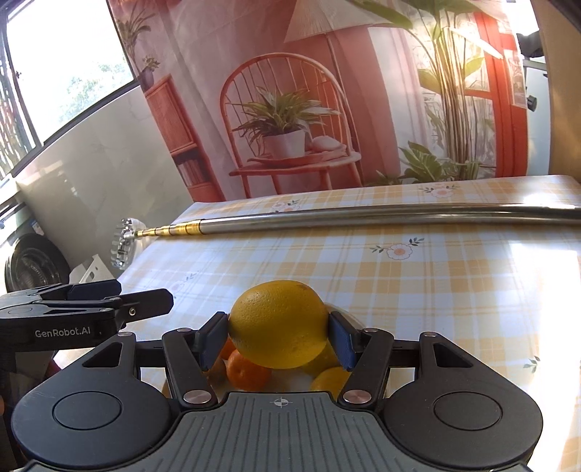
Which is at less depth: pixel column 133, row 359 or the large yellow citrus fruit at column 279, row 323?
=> Pixel column 133, row 359.
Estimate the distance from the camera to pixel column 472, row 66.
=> 39.5 cm.
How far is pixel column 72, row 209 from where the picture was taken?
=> 114.9 cm.
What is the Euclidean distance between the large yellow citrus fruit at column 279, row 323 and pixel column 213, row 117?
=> 88.3 cm.
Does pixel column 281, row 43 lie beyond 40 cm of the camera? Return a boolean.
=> True
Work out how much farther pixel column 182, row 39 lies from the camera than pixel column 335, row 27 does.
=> 15.8 cm.
